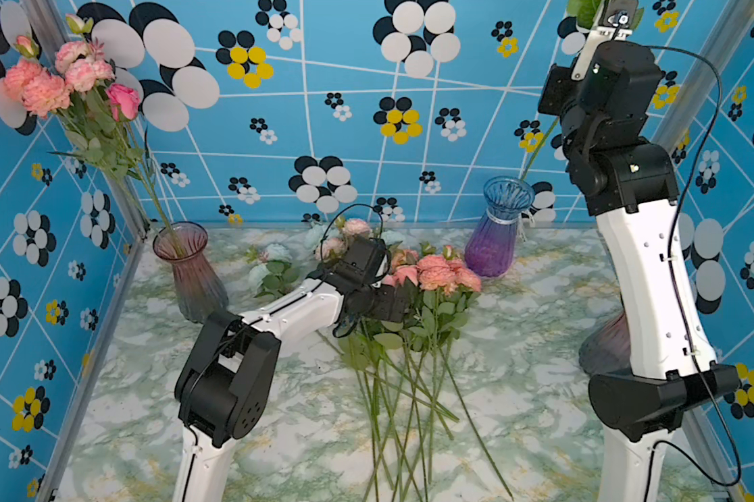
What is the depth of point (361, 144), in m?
1.095
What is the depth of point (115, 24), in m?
0.892
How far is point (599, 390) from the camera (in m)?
0.576
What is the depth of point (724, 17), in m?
0.865
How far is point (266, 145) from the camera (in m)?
1.096
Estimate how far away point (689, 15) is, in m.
0.877
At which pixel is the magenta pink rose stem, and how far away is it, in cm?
(123, 100), 79.8 cm
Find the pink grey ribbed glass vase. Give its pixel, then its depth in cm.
(203, 299), 99.2 cm
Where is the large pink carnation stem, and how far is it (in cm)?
(36, 90), 74.5 cm
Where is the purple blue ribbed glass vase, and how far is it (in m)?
(491, 243), 1.191 m
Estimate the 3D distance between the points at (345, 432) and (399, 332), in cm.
21.4
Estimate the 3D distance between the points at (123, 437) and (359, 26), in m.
0.861
